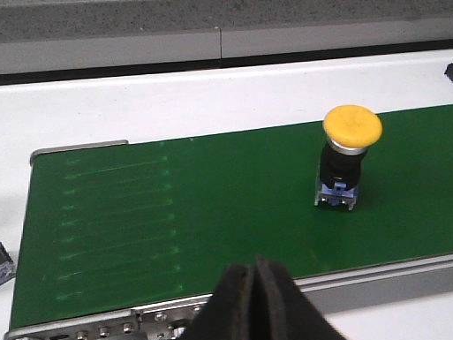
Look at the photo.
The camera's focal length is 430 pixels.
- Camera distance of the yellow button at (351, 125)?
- 11 inches
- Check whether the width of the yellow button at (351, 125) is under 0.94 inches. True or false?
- false
